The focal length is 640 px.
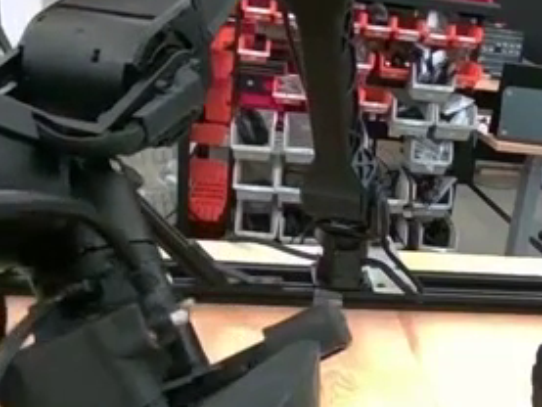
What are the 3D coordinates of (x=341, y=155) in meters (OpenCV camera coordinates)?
(0.069, -0.045, 0.608)

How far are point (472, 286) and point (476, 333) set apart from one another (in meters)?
0.089

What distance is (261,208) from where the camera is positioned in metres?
2.406

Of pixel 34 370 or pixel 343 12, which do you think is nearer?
pixel 34 370

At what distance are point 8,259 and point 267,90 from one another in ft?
6.990

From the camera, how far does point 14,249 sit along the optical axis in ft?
0.831

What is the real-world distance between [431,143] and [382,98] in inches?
9.30

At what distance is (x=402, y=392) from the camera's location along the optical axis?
53.5 centimetres

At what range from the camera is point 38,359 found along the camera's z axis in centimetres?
25.0

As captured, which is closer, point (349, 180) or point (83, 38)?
point (83, 38)

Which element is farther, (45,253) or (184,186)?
(184,186)

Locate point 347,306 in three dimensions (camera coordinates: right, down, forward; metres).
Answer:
(0.085, 0.113, 0.685)

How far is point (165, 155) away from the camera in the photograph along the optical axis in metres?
2.871

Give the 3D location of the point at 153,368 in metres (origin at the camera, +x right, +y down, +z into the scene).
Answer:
(-0.046, 0.067, 0.260)

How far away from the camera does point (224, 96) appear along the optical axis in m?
2.589

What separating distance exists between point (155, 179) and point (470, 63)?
57.34 inches

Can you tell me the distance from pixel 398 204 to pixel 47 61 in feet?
6.792

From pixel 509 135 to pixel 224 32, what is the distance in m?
1.127

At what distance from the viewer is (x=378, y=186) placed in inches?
25.87

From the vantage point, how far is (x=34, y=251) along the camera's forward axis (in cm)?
26.4

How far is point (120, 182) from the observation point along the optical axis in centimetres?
29.5

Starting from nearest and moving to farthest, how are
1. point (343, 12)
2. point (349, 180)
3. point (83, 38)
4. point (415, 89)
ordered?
point (83, 38), point (343, 12), point (349, 180), point (415, 89)

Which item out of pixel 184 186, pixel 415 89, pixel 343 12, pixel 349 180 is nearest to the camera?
pixel 343 12
